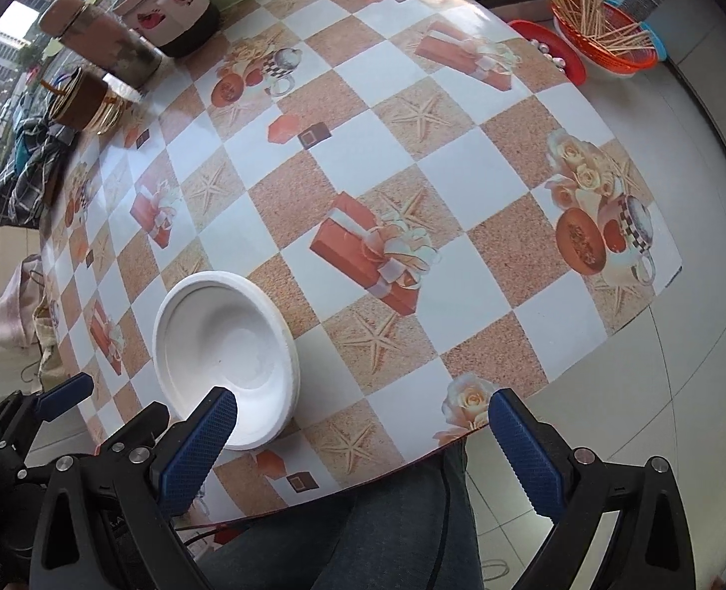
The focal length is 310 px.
- How far from the camera would you say the surface at (x=606, y=426) is? [centimetres] Roughly is fine.
- I'd say 68 centimetres.
- What's the range from the camera to the surface at (x=166, y=373)? [centimetres] Roughly is fine.
- It's roughly 21 centimetres from the lens.
- How far from the camera would you say the surface at (x=355, y=379) is? [centimetres] Roughly is fine.
- It's roughly 23 centimetres from the lens.
- Compute the depth of the surface at (x=265, y=370) in camera coordinates. [centimetres] Roughly is fine.
- I'd say 24 centimetres.
- Is the surface at (x=199, y=80) nearer than 10 centimetres to the camera or not? (yes/no)
- No.
- Figure out whether the surface at (x=478, y=447) or the surface at (x=326, y=457) is nearer the camera.
- The surface at (x=326, y=457) is the nearer one.
